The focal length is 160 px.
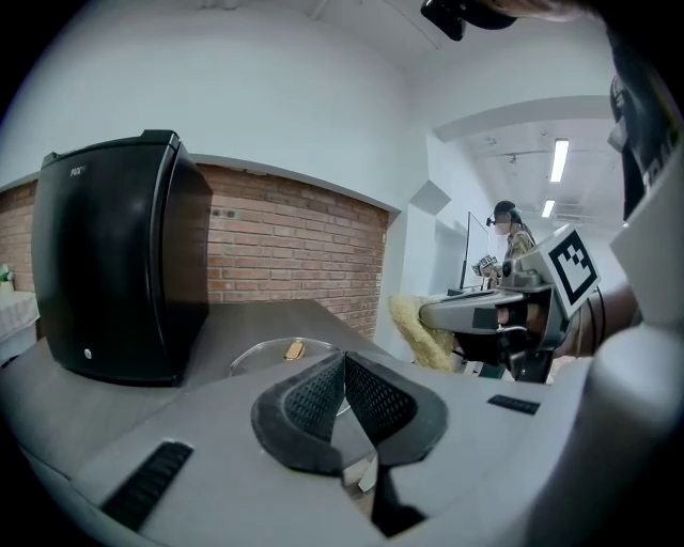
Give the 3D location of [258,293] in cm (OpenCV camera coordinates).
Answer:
(-45.4, 11.8, 80.3)

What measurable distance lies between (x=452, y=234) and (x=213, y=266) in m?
2.165

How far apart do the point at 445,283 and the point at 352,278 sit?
1196mm

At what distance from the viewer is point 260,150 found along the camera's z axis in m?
0.580

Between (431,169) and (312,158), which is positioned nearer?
(312,158)

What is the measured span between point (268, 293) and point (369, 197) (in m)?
0.827

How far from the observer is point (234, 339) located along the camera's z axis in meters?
0.434

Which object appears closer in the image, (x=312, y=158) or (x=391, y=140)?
(x=312, y=158)

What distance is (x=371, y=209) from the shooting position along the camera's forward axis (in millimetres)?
1146

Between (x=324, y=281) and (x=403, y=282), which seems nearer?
(x=324, y=281)

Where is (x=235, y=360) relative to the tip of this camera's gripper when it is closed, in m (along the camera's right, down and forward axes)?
(-0.282, 0.176, 0.227)

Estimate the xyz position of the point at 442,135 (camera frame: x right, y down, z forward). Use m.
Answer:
(0.834, -1.137, 0.971)

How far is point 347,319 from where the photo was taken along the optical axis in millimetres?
1157

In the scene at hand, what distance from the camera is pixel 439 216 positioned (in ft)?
4.718

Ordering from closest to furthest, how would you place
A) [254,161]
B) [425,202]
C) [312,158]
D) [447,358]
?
[447,358] < [254,161] < [312,158] < [425,202]

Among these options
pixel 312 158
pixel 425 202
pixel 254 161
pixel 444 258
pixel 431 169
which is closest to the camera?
pixel 254 161

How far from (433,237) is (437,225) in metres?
0.238

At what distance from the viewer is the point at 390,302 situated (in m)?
0.174

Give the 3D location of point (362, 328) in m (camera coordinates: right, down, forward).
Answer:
(0.162, 0.464, 1.255)

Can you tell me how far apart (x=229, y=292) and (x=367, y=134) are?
125.8 centimetres

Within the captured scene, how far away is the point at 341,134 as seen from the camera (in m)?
0.771

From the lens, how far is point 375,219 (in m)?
1.179

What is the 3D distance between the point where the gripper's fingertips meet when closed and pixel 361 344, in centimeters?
45.1

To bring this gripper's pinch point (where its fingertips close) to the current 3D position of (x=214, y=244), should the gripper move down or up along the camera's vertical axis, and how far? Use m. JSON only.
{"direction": "up", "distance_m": 0.185}

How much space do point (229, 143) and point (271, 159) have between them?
8.22 inches

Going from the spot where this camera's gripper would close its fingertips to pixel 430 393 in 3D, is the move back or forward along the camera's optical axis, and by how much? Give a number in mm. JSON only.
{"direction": "back", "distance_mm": 61}

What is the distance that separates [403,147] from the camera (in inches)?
41.42
